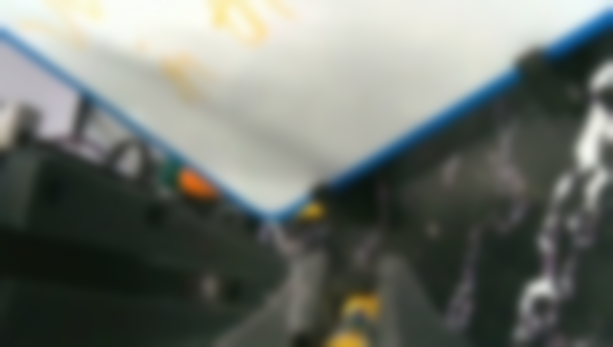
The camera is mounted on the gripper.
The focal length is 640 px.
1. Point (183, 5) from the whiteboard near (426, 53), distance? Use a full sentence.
The 3D distance between point (183, 5) and the whiteboard near (426, 53) comes to 118 millimeters.
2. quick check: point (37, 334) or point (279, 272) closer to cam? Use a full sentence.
Comparing how far point (37, 334) and point (279, 272) are from the camera, the nearer is point (37, 334).
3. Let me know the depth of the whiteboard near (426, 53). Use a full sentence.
Relative to the camera, the whiteboard near (426, 53) sits at a depth of 286 millimeters.
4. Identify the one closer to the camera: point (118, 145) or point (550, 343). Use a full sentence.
Of point (118, 145) and point (550, 343), the camera is closer to point (550, 343).
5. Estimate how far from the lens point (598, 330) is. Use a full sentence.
Relative to the camera, point (598, 330) sits at a depth of 260 millimeters.
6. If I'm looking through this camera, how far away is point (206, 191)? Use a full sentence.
The camera sees point (206, 191) at a depth of 513 millimeters.
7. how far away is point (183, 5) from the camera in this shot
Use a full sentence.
Point (183, 5) sits 316 millimeters from the camera.
